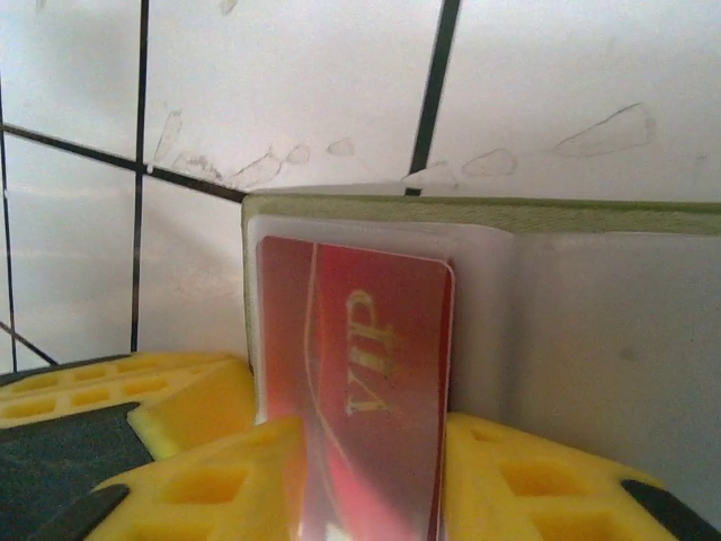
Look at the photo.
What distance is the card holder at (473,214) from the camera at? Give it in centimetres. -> About 9.1 centimetres.
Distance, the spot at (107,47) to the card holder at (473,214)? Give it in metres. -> About 0.137 metres.
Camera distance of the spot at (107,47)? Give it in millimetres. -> About 147 millimetres.
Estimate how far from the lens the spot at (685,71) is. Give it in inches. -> About 2.8 inches.
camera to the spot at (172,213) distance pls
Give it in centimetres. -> About 14.3 centimetres.
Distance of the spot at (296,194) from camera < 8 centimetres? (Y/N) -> N.
